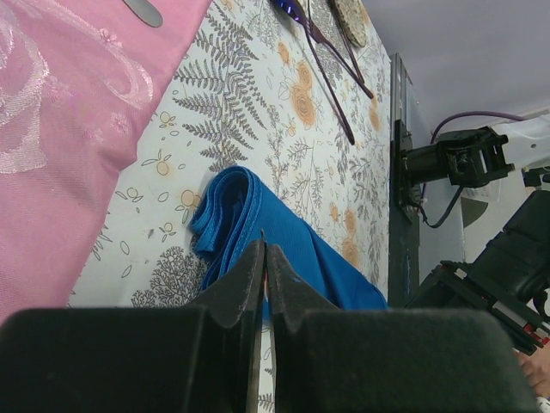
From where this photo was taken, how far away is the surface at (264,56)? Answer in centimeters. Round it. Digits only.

31

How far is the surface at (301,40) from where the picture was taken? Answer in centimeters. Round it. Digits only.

38

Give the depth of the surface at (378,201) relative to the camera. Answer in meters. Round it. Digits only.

0.47

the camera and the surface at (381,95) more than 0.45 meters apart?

Yes.

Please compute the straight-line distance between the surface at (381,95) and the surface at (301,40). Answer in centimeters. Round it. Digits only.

26

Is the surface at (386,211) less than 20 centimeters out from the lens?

No.

